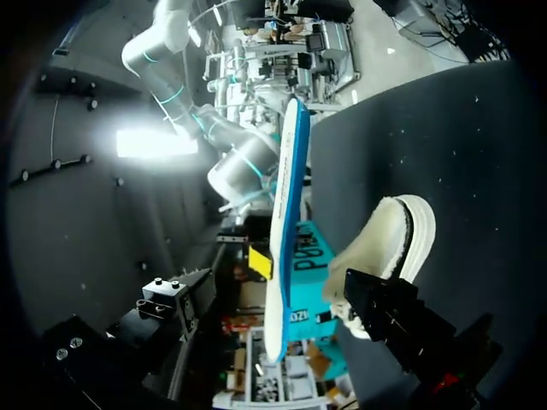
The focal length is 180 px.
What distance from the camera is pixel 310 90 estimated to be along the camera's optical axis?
2539mm

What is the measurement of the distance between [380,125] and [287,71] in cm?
378.6

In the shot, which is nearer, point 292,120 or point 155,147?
point 292,120

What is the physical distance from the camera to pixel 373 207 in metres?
0.29

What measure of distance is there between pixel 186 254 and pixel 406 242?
467.5 cm

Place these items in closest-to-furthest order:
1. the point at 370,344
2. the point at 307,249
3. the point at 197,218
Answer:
1. the point at 370,344
2. the point at 307,249
3. the point at 197,218

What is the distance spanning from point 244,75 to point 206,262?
4.45 meters

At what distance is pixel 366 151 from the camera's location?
0.29m

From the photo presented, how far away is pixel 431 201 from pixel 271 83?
3905 mm

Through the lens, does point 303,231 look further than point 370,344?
Yes

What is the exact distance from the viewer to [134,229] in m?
2.22

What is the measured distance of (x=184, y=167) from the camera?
395.7 cm

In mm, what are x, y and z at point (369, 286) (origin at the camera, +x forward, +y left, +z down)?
(73, -44, 37)

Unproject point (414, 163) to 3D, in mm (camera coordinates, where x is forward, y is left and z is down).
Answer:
(174, -169, -58)

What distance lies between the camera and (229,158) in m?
0.38

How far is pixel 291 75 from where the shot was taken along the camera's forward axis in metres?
2.96

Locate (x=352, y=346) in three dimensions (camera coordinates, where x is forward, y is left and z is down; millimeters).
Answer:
(345, -193, 358)

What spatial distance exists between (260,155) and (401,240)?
31.6cm

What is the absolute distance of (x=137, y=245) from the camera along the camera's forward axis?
2.25 meters

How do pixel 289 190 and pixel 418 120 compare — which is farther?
pixel 418 120

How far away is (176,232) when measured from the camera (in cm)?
357.7

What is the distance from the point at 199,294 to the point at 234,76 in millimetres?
1842

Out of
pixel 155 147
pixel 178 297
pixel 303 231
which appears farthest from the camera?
pixel 155 147
